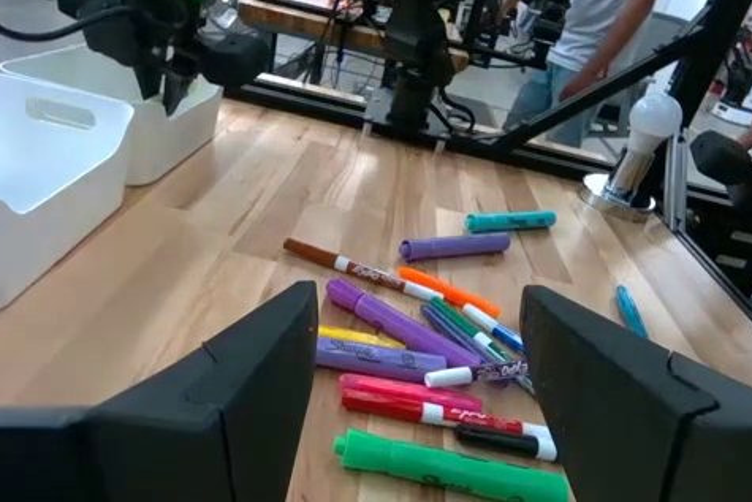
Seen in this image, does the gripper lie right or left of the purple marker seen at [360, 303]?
right
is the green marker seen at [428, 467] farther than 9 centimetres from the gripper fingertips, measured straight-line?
yes
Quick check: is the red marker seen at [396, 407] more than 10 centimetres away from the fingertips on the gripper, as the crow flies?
yes
